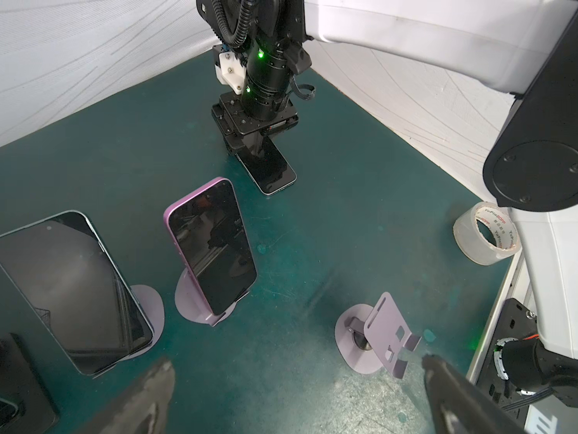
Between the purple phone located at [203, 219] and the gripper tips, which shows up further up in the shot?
The purple phone located at [203, 219]
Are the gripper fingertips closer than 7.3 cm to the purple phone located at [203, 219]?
No
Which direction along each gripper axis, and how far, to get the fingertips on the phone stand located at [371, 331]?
Right 8.4 cm / down 14.2 cm / forward 14.8 cm
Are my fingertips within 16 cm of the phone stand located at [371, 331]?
No
